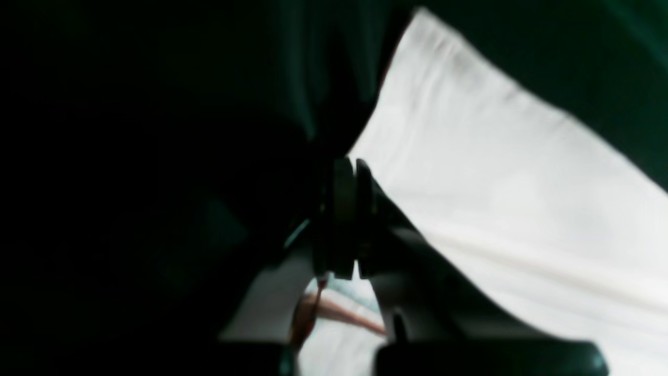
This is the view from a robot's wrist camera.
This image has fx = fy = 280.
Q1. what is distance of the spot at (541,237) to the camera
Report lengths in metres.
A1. I'd estimate 0.177 metres.

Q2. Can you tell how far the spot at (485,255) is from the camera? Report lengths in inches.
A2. It's about 6.9 inches away.

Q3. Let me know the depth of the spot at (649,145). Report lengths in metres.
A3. 0.180 metres or so.

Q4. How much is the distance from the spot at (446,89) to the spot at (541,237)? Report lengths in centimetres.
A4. It comes to 11.0 centimetres.

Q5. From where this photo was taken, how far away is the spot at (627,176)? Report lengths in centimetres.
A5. About 18.0 centimetres from the camera.

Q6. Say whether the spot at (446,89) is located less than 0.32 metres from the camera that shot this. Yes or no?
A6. yes

